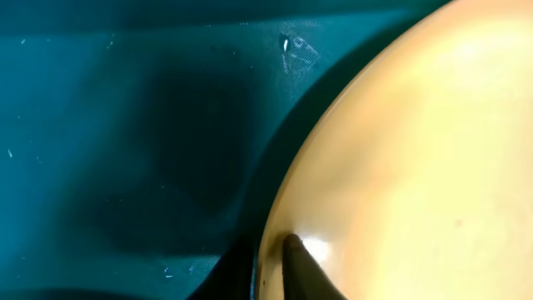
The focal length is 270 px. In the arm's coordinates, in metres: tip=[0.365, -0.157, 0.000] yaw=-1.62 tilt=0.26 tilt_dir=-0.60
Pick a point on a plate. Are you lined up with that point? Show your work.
Plate: at (416, 150)
Going straight down, the gripper lands at: (264, 246)
Error right in the picture ≈ 0.057 m
Error up in the picture ≈ 0.032 m
Picture right, in the arm's axes = (cos(yaw), sin(yaw)) = (cos(-1.62), sin(-1.62)) = (-0.049, -0.999)
Picture up, in the arm's axes = (-sin(yaw), cos(yaw)) = (0.999, -0.049)
Move = error right * picture right + error up * picture up = 0.057 * (-0.049, -0.999) + 0.032 * (0.999, -0.049) = (0.029, -0.059) m
Goal = tip + move = (0.365, -0.157) + (0.029, -0.059) = (0.394, -0.216) m
Length of the move = sqrt(0.029^2 + (-0.059)^2) = 0.066 m
Lined up (within 0.02 m)? 0.066 >= 0.02, so no
